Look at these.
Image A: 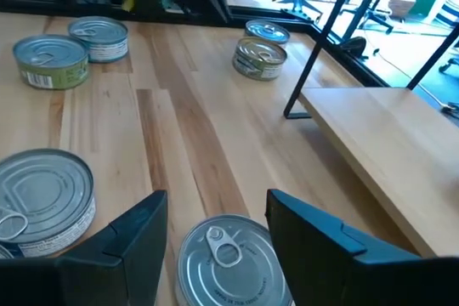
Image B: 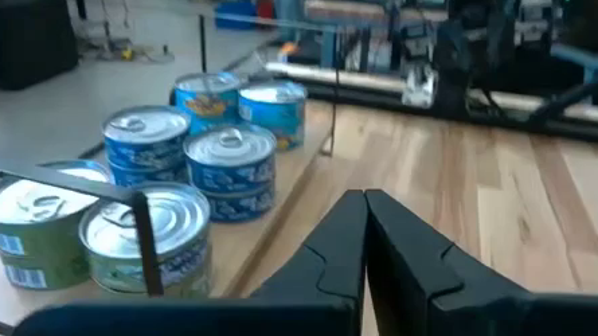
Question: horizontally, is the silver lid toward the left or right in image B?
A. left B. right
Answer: A.

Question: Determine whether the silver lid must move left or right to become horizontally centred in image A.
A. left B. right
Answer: B.

